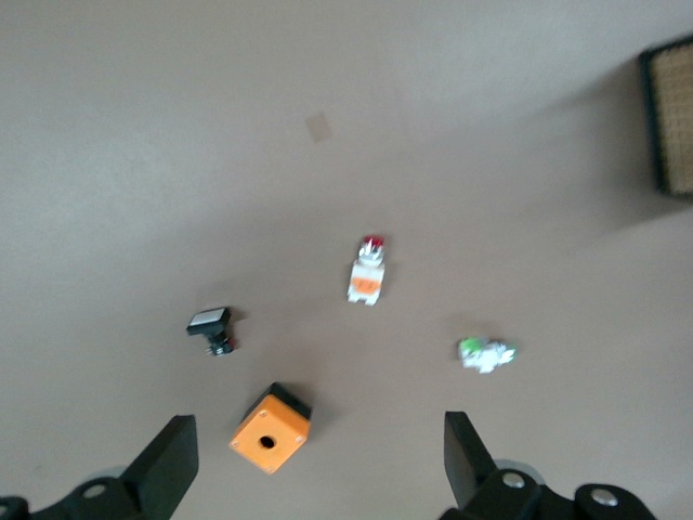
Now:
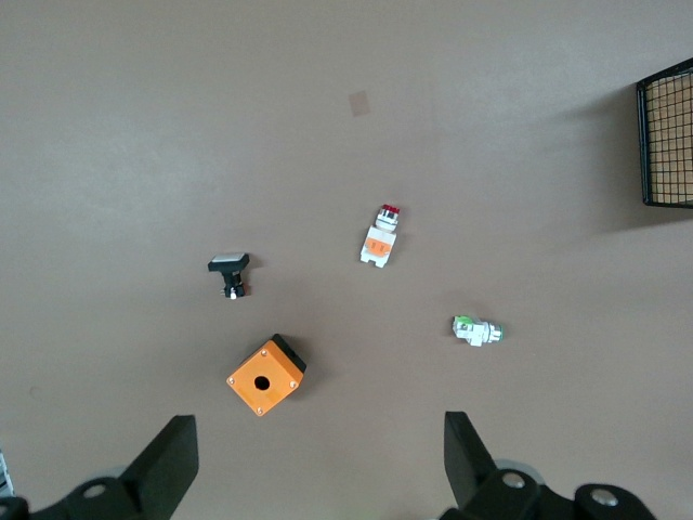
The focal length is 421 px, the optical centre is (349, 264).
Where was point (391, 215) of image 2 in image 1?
[375, 249]
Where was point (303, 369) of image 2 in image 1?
[309, 416]
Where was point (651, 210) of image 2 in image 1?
[665, 199]
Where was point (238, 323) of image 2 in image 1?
[232, 377]
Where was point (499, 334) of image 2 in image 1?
[511, 353]
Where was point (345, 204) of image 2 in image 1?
[323, 240]
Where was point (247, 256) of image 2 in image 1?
[227, 311]
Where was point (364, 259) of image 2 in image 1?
[352, 299]
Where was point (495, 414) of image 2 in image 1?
[516, 429]
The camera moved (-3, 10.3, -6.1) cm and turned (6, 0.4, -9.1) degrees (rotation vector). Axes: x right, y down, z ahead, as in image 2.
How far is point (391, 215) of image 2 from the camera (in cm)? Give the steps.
In image 1: (375, 249)
Lens distortion: small
With the camera's turn undone = (375, 249) rotated by (-6, -0.4, 9.1) degrees = (371, 297)
Disparity in y = 297 − 215 = 82 px
Pixels from centre = 297 − 264 = 33 px
Depth = (focal length × move down − pixels from centre × move ahead) ÷ disparity = (421 × 10.3 − 33 × (-6.1)) ÷ 82 = (4336.3 − (-201.3)) ÷ 82 = 4537.6 ÷ 82 = 55.3 cm
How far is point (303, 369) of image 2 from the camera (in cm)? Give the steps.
In image 1: (309, 416)
Lens distortion: small
With the camera's turn undone = (309, 416) rotated by (-6, -0.4, 9.1) degrees = (276, 459)
Disparity in y = 459 − 369 = 90 px
Pixels from centre = 459 − 264 = 195 px
Depth = (focal length × move down − pixels from centre × move ahead) ÷ disparity = (421 × 10.3 − 195 × (-6.1)) ÷ 90 = (4336.3 − (-1189.5)) ÷ 90 = 5525.8 ÷ 90 = 61.4 cm
